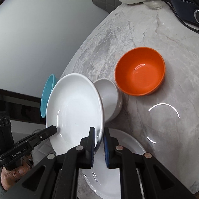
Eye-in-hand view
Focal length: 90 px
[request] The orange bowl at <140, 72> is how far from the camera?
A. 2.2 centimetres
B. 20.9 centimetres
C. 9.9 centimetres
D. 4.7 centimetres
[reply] B. 20.9 centimetres
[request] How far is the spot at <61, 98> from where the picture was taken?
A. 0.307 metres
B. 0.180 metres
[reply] B. 0.180 metres
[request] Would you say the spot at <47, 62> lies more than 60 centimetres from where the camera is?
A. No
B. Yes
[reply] B. Yes
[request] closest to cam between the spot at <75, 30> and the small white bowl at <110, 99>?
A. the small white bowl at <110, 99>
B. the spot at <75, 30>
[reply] A. the small white bowl at <110, 99>
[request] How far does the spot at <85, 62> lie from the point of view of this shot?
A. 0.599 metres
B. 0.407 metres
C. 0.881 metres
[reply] B. 0.407 metres
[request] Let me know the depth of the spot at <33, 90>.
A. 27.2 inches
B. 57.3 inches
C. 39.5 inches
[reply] C. 39.5 inches
